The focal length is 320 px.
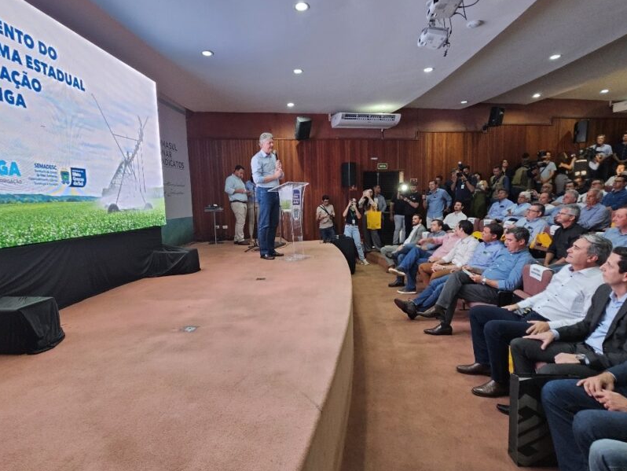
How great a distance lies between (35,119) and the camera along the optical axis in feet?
7.67

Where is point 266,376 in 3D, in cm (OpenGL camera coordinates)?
(-23, -67, -152)

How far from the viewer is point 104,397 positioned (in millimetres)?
1355

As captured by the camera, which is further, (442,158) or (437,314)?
(442,158)

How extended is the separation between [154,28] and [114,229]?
235cm

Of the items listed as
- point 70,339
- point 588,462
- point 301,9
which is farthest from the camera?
point 301,9

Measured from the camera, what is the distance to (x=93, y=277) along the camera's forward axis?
3.02 meters

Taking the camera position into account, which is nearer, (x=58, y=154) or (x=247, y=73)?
(x=58, y=154)

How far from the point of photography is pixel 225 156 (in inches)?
308

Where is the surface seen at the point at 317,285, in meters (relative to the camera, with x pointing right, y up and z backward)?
(0.02, -0.49, -3.14)

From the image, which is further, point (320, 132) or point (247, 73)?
point (320, 132)

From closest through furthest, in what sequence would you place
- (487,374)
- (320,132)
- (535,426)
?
(535,426)
(487,374)
(320,132)

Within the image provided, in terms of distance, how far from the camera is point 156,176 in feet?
13.7

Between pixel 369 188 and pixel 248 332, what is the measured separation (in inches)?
274

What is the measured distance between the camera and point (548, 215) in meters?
5.47

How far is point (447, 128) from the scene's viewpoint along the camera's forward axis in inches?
348

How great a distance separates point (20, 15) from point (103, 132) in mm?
1048

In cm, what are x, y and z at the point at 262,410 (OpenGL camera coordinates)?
(-21, -69, -127)

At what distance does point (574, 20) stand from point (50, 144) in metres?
6.05

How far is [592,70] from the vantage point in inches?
259

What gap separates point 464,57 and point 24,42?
523 centimetres

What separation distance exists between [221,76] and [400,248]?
4.31 meters

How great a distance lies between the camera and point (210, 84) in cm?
558
